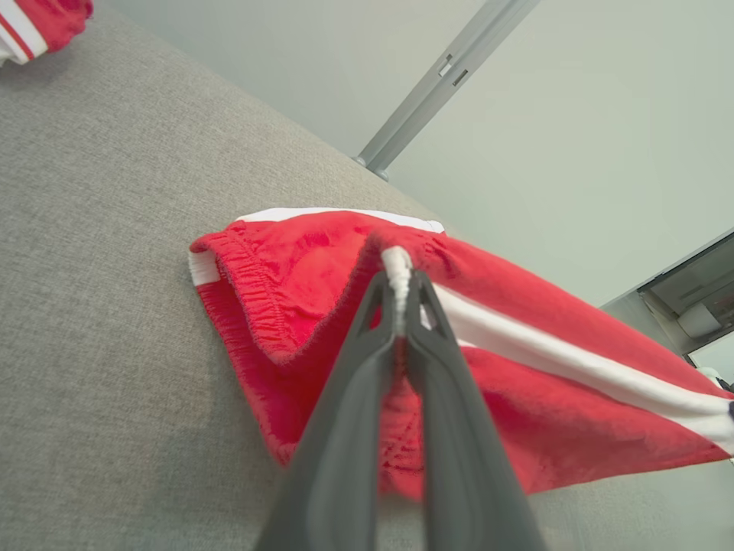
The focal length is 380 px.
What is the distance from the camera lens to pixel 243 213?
9.70 inches

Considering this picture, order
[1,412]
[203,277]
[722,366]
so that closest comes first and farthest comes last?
[1,412]
[203,277]
[722,366]

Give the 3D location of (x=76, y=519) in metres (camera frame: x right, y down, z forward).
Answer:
(-0.099, 0.083, 0.128)

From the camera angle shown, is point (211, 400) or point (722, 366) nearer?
point (211, 400)

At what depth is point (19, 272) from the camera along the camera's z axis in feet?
0.50

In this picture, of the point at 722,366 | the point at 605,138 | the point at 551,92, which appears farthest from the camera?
the point at 722,366

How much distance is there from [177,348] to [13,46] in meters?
0.17

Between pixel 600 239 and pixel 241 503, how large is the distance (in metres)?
1.07

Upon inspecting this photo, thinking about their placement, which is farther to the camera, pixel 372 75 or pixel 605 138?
pixel 605 138

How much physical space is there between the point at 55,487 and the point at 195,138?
0.21 m

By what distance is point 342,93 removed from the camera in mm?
640

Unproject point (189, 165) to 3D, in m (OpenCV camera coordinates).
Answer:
(-0.113, -0.070, 0.240)

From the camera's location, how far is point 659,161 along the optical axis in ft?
2.60

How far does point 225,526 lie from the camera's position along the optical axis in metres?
0.15

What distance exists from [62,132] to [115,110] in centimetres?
4.1

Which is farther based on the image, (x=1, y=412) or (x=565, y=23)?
(x=565, y=23)

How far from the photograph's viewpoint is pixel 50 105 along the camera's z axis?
200mm

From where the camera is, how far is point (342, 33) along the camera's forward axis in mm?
570

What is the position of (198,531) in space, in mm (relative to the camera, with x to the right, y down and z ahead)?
(-65, 99, 147)

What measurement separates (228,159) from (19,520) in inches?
8.72

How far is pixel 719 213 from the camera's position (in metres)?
0.92

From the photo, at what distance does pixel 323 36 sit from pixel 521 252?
70.0cm

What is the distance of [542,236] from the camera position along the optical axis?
938 mm
